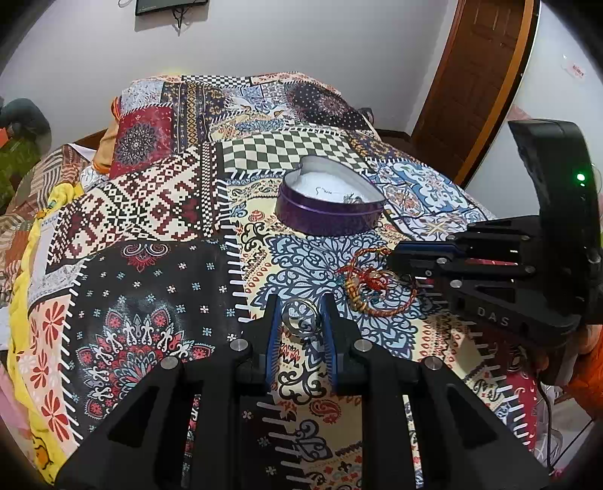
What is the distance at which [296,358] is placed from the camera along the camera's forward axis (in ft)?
0.40

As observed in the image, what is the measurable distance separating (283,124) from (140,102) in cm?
38.0

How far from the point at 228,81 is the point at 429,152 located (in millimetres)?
1854

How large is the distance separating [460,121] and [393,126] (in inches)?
27.35

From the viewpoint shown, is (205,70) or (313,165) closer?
(313,165)

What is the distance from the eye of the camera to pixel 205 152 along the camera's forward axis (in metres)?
0.27

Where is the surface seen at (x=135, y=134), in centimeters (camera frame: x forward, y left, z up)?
(39.4, 39.1, 25.5)

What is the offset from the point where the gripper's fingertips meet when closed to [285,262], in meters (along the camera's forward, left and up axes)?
(0.038, 0.012, 0.020)

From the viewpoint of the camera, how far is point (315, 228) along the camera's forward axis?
19.5 centimetres

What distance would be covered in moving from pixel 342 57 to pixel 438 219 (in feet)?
5.19

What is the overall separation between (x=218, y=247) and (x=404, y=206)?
225 mm

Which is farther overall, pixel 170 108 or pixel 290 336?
pixel 170 108

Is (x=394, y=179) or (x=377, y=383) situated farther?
(x=394, y=179)

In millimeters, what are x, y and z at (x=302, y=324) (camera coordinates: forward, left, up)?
(138, 0, -51)

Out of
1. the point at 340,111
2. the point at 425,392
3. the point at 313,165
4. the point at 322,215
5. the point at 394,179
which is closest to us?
the point at 425,392

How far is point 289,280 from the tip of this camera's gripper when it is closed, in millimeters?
30

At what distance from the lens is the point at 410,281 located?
6.64 inches

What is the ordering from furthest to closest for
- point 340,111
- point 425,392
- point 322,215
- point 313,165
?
point 340,111 > point 313,165 > point 322,215 > point 425,392

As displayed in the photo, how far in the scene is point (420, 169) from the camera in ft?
1.17

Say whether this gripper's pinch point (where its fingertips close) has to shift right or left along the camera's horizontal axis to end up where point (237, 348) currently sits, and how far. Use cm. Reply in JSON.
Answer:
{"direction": "left", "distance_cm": 2.3}

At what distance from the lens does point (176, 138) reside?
1.433 ft

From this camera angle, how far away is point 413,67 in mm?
1392

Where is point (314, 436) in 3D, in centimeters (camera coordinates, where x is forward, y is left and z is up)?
(9.3, -0.6, -10.5)

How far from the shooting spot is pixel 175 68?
0.88 m

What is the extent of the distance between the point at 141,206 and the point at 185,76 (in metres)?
0.67

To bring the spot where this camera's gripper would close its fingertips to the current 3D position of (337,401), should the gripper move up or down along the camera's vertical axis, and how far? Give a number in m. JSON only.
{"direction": "down", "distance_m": 0.052}

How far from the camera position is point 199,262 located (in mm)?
167
